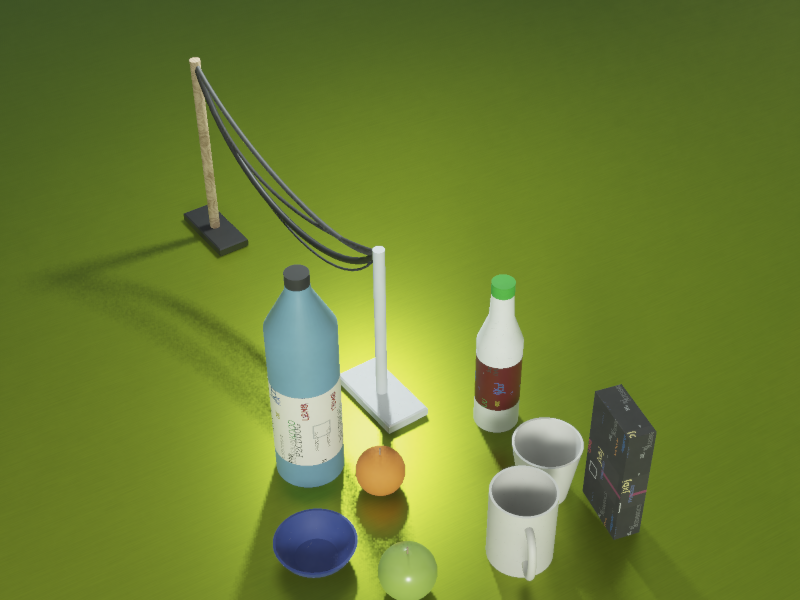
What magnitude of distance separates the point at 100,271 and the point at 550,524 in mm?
864

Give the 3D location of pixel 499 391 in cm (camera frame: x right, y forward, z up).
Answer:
(12.8, 160.6, -11.8)

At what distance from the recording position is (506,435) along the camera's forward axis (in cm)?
164.9

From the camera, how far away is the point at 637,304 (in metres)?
1.858

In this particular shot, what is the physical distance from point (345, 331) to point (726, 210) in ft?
2.242

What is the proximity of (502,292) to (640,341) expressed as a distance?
0.356 meters

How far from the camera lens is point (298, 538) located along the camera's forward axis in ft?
4.939

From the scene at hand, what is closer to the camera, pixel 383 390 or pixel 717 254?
pixel 383 390

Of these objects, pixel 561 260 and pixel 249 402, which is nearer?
pixel 249 402

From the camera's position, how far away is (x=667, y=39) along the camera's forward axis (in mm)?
2506

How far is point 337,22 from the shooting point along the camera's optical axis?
101.29 inches

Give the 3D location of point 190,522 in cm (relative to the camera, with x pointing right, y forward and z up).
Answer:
(-25.8, 153.7, -27.4)

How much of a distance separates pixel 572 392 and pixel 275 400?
43.9 centimetres

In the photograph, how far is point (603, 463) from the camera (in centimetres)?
148.7

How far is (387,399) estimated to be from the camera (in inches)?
66.23

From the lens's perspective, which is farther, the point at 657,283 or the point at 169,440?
the point at 657,283

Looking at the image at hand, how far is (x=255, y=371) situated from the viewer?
5.739 ft
